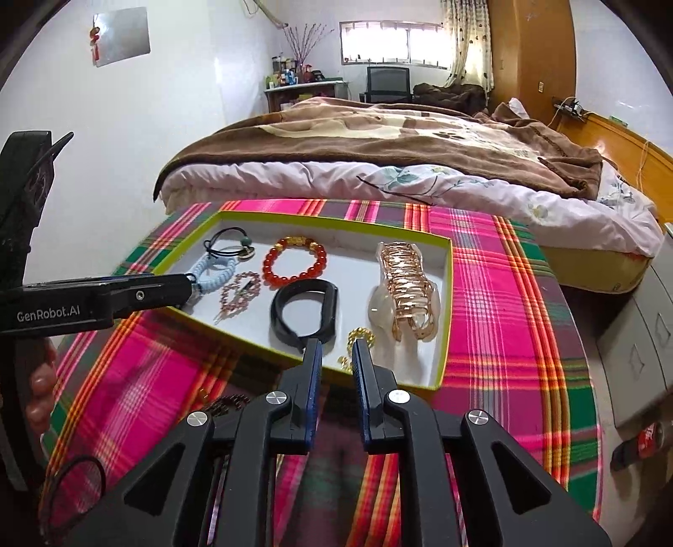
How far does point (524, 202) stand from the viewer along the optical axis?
1.585 ft

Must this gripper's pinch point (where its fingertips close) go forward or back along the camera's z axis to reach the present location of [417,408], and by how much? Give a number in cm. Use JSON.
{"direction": "back", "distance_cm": 5.9}

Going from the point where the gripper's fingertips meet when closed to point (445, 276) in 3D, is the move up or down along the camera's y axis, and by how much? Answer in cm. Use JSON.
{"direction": "up", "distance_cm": 4.2}

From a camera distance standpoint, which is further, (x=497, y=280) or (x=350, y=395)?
(x=497, y=280)

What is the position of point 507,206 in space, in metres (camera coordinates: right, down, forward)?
(0.401, -0.175, 0.484)

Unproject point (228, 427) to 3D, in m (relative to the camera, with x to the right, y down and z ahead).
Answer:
(-0.033, 0.045, 0.067)

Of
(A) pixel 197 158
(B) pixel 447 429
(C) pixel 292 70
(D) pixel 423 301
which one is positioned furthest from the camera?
(C) pixel 292 70

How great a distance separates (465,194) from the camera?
0.50 metres

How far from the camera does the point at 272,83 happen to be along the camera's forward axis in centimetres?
193.6

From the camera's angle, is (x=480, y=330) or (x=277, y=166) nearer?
(x=480, y=330)

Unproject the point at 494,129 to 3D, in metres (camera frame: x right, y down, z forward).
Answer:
(0.951, -0.909, 1.120)

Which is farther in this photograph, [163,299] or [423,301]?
[163,299]

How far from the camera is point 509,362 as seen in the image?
16.4 centimetres

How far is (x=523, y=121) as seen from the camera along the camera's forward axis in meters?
1.10

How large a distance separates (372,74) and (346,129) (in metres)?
1.83

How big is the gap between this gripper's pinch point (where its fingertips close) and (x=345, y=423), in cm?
5.8

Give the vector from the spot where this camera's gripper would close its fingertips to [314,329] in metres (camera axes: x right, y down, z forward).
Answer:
(-0.017, 0.001, 0.073)

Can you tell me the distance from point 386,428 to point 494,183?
0.64 metres

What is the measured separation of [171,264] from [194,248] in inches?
1.51

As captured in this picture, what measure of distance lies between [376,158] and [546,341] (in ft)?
1.93

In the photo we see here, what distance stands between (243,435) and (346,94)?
2847 mm

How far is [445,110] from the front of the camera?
1436 millimetres

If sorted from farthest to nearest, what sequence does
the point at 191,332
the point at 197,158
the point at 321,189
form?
the point at 197,158 > the point at 321,189 > the point at 191,332

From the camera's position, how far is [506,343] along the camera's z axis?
17.6 centimetres

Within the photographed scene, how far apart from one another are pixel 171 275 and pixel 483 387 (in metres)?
0.27

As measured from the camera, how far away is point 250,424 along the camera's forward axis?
2.50 inches

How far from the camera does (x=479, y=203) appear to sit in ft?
1.64
